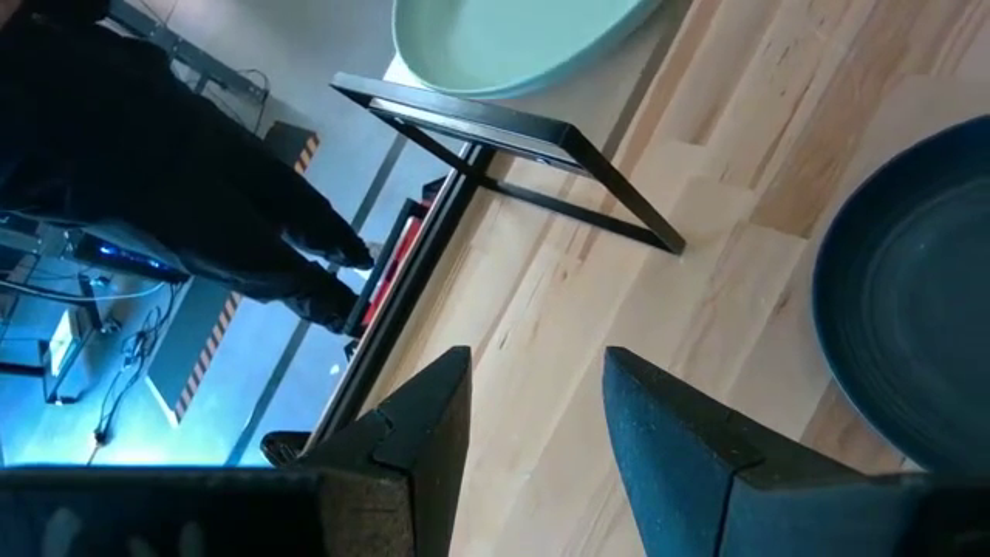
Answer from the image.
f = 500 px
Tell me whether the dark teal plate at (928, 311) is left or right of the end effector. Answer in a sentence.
Measured against the claw, the dark teal plate at (928, 311) lies right.
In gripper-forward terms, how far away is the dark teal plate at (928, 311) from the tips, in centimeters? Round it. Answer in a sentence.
The along-axis distance from the fingertips to the dark teal plate at (928, 311) works out to 15 cm.
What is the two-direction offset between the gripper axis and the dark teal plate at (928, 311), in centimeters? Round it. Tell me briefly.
Move 22 cm right and 5 cm down.
